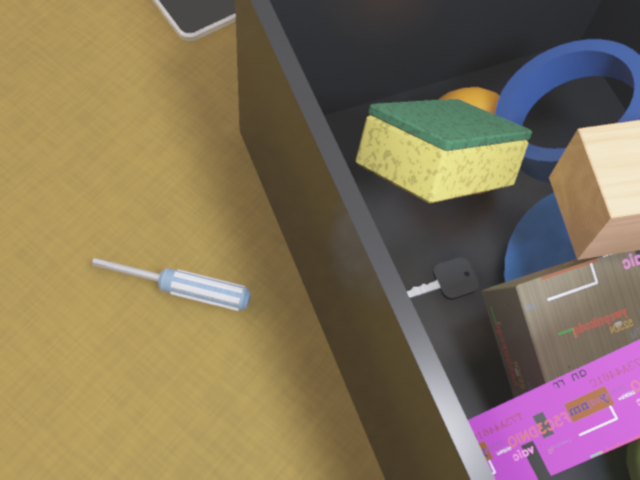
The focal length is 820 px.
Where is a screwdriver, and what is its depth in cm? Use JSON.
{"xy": [189, 285], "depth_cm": 54.2}
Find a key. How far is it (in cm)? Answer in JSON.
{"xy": [450, 280], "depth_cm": 56.7}
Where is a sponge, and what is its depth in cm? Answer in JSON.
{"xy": [441, 148], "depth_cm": 43.2}
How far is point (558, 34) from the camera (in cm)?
65.1
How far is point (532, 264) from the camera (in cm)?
56.8
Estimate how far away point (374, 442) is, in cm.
50.6
